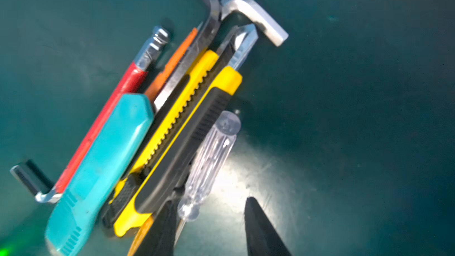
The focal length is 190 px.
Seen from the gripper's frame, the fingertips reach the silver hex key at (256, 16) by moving 3 cm right, 8 cm up and 5 cm forward.
